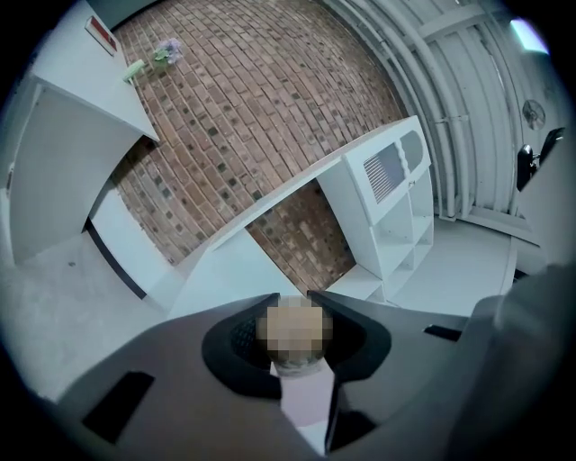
[request] How much distance separates the camera from the surface at (285, 262)? Reply in plain English.
[reply] Relative to the camera, the surface at (285, 262) sits at a depth of 798 mm.
[request] How much distance separates the camera from the surface at (319, 236)? Reply in plain English.
[reply] Relative to the camera, the surface at (319, 236) sits at a depth of 819 mm.
[request] How much distance separates the camera from the surface at (280, 110)? Reply in plain English.
[reply] Relative to the camera, the surface at (280, 110) sits at a depth of 562 mm.
[request] How much distance separates the camera from the surface at (232, 203)? Reply in plain English.
[reply] Relative to the camera, the surface at (232, 203) sits at a depth of 623 mm.
[request] How much distance separates the camera from the surface at (284, 266)? Reply in plain English.
[reply] Relative to the camera, the surface at (284, 266) sits at a depth of 804 mm.
[request] How much distance separates the camera from the surface at (258, 247)? Reply in plain English.
[reply] Relative to the camera, the surface at (258, 247) sits at a depth of 670 mm.
[request] What is the depth value of the surface at (325, 156)? Reply in plain English.
[reply] Seen from the camera, the surface at (325, 156) lies at a depth of 694 mm.
[request] Give an estimate of the distance between the surface at (285, 262) and the surface at (319, 236). Reply in plain English.
[reply] As the crow flies, the surface at (285, 262) to the surface at (319, 236) is 261 mm.
